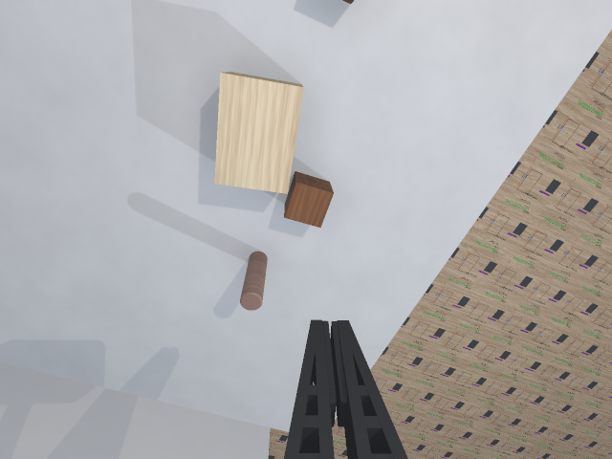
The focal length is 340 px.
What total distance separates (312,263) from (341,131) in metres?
0.139

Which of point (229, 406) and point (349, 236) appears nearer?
point (349, 236)

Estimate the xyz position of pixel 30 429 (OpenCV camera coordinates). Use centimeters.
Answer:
(-46.8, 34.0, 57.4)

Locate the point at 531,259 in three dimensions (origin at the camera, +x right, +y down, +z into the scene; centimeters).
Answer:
(96.9, 13.0, 145.3)

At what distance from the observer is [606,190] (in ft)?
4.356

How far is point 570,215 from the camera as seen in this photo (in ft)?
4.490

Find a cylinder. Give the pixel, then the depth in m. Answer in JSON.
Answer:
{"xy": [254, 281], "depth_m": 0.301}

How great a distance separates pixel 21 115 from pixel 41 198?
0.246ft

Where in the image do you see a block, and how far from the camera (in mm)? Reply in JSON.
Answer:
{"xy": [256, 131], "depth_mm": 253}

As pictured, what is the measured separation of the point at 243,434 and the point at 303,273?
21.35 inches

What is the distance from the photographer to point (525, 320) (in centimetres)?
160.3

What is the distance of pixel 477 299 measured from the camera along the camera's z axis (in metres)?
1.536

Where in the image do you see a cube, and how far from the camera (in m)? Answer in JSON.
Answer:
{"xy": [308, 199], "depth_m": 0.292}

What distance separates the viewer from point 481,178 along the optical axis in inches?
12.86

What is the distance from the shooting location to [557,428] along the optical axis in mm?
1974

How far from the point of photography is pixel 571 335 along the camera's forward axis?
65.17 inches

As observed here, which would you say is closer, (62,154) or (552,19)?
(552,19)

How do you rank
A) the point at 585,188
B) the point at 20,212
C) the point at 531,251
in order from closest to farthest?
the point at 20,212 < the point at 585,188 < the point at 531,251

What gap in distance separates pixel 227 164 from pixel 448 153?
0.202 meters

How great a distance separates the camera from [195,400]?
1.457 ft
